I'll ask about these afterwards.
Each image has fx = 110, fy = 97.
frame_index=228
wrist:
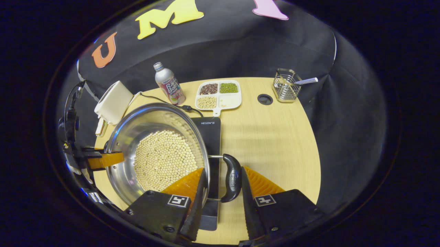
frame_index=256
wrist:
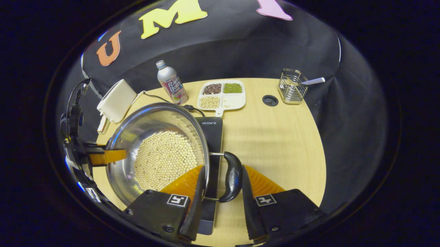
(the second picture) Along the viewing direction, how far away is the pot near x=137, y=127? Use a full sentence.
Along the camera's viewing axis, the pot near x=137, y=127 is 22.1 centimetres out.
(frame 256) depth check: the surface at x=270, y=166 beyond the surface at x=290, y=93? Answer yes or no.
no
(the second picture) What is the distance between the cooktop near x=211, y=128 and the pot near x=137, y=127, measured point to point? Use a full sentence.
The cooktop near x=211, y=128 and the pot near x=137, y=127 sit about 18.9 centimetres from each other.
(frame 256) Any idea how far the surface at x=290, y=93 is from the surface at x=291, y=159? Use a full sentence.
The surface at x=290, y=93 and the surface at x=291, y=159 sit about 21.6 centimetres from each other.
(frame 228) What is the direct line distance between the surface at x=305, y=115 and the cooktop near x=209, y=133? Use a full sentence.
Measured point to point, the surface at x=305, y=115 and the cooktop near x=209, y=133 are 31.5 centimetres apart.
